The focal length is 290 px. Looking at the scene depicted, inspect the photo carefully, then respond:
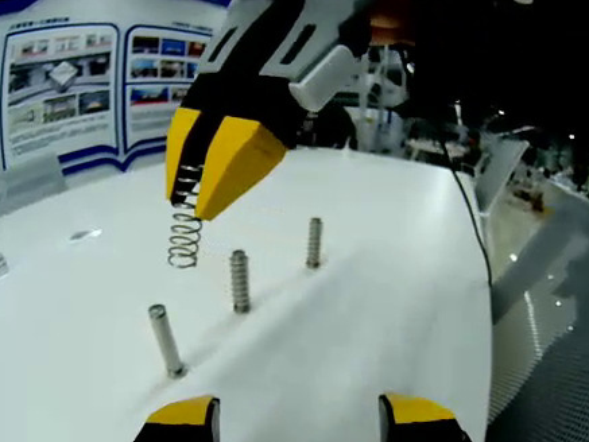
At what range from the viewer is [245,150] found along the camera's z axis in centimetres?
11.0

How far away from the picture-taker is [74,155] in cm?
163.4

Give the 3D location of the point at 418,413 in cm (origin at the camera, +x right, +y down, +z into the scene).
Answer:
(4.2, 6.2, 7.3)

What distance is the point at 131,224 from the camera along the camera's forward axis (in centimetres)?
45.4

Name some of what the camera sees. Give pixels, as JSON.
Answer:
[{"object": "spring", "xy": [185, 235]}]

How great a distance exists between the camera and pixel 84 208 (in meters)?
0.564

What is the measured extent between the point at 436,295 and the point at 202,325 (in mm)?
246

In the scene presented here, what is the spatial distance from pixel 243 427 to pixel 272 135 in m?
0.163

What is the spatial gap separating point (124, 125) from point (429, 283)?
7.867 ft

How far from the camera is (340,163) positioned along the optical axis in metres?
1.153

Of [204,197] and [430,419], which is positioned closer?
[430,419]

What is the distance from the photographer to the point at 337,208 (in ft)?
1.833

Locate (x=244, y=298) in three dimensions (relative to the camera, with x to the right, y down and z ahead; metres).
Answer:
(-0.044, 0.068, 0.244)

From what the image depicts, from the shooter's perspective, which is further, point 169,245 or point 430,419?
point 169,245

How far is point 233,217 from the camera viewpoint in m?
0.489

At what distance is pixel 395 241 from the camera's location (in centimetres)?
42.1

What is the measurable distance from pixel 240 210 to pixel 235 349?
1.125 feet

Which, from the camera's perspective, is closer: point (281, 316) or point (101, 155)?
point (281, 316)
